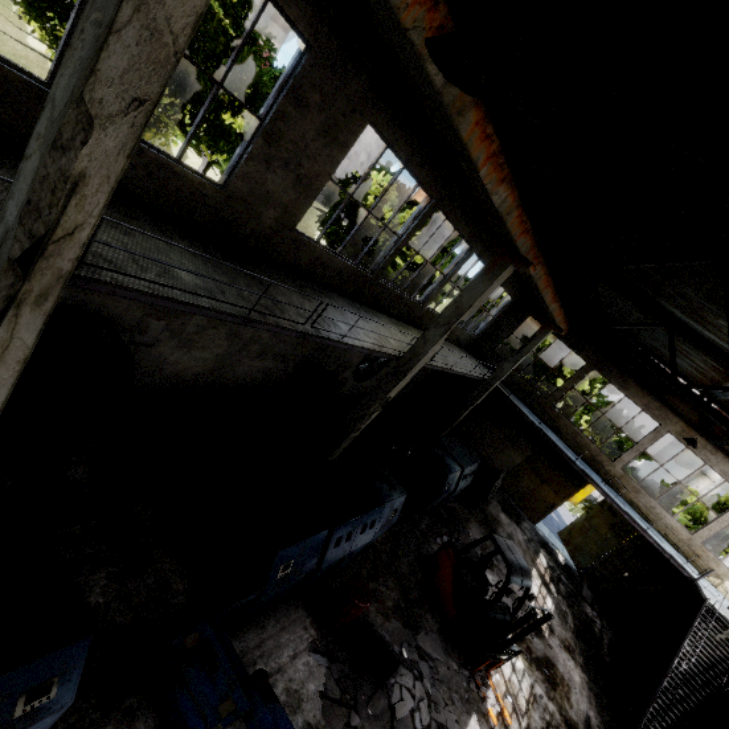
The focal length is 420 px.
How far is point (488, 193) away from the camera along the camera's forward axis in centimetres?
739

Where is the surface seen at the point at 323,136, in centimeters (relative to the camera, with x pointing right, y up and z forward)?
(-79, 424, 813)

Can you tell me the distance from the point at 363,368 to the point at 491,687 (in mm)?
10843

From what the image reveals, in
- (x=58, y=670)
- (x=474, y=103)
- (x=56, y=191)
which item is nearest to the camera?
(x=56, y=191)

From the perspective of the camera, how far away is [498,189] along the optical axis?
7.47 m

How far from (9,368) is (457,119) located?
228 inches

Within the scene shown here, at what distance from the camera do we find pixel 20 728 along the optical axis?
3546 mm

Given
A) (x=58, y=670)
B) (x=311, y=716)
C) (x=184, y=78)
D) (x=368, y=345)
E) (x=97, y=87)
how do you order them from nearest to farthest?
1. (x=97, y=87)
2. (x=58, y=670)
3. (x=311, y=716)
4. (x=368, y=345)
5. (x=184, y=78)

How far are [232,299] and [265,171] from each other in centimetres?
283

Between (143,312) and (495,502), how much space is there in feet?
59.6

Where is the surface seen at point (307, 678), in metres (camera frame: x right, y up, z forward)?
(-0.99, -5.42, 6.99)

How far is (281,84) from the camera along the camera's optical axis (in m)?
7.04

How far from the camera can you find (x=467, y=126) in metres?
5.80

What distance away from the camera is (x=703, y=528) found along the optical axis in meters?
18.7

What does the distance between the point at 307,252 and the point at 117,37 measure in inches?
284

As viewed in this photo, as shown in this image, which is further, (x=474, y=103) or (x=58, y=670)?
(x=474, y=103)

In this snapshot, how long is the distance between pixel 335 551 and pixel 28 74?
8332 millimetres

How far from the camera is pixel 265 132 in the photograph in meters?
7.31

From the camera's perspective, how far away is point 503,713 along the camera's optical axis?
963cm

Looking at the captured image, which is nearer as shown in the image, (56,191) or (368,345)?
(56,191)

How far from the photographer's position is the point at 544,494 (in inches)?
864

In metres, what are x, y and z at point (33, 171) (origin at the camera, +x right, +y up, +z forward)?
(-2.54, 1.47, 3.20)

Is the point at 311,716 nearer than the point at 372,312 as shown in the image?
Yes
